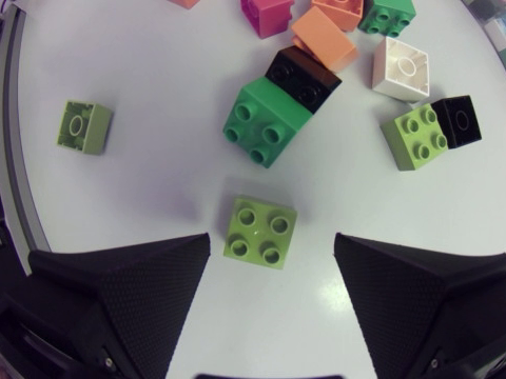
width of the lime brick in scene: 1.2 in
3D dist the lime brick at (261, 232) to the table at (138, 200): 3.2 in
